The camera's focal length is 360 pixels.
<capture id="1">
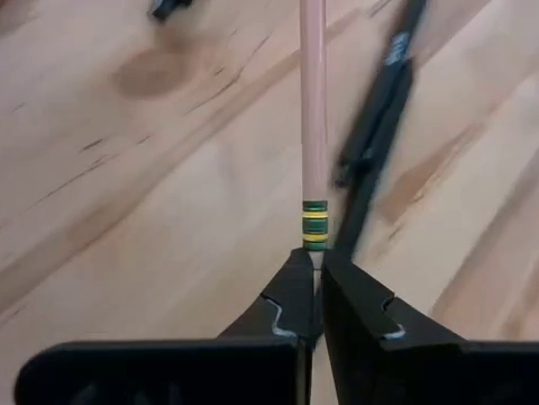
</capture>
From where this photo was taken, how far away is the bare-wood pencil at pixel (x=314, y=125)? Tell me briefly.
Its depth is about 106 millimetres.
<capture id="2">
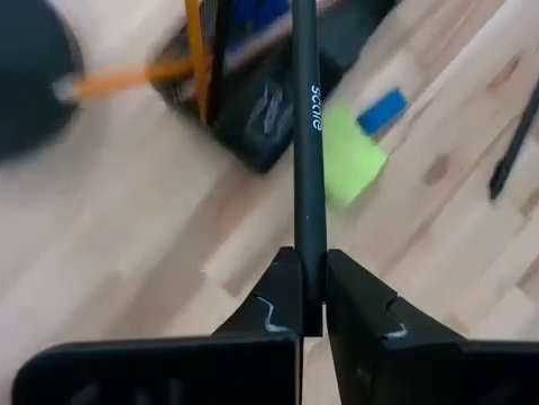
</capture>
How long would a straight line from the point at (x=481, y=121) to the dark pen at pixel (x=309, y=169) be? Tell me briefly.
The distance is about 324 millimetres.
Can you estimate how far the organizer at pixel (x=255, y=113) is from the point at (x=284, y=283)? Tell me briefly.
I'd say 253 millimetres.
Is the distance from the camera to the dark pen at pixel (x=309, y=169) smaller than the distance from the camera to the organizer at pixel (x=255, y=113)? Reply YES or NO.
YES.
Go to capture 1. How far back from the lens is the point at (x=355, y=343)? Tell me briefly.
Looks like 68 millimetres.
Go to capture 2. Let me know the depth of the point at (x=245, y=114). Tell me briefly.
Somewhere near 313 millimetres.
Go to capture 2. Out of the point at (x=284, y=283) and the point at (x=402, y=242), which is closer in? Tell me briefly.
The closer one is the point at (x=284, y=283).
